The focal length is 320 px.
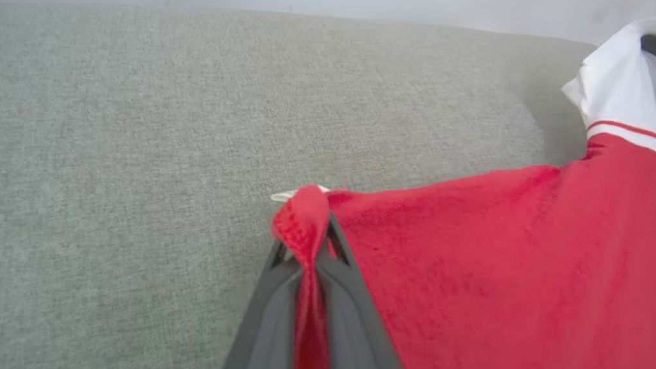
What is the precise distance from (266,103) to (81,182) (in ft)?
0.331

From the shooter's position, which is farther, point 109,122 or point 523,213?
point 523,213

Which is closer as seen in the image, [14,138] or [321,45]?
[14,138]

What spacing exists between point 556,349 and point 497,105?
0.177 meters

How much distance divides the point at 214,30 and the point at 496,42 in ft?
0.944

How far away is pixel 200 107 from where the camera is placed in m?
0.168

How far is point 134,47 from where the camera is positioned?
0.588 ft

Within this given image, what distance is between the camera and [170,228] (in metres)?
0.130

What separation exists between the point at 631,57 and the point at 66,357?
0.360 metres

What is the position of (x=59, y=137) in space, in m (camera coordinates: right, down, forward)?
(-0.123, -0.021, 0.134)

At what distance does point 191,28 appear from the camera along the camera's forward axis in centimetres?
20.4

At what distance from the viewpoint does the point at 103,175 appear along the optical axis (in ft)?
0.433

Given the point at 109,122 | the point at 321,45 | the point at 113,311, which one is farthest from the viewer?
the point at 321,45

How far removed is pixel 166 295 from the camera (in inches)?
4.65

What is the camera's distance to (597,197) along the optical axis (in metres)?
0.207

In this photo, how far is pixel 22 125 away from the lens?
13.2 cm

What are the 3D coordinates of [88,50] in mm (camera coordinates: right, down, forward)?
(-138, -78, 168)

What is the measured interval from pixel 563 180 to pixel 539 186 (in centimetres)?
1.9

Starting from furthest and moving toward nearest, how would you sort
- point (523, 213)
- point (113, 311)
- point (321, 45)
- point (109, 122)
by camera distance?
point (321, 45) > point (523, 213) > point (109, 122) > point (113, 311)

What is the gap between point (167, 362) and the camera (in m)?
0.109

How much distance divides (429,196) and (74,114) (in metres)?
0.180

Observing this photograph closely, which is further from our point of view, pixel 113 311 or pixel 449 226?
pixel 449 226

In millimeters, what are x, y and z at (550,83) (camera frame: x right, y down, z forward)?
(213, -97, 313)
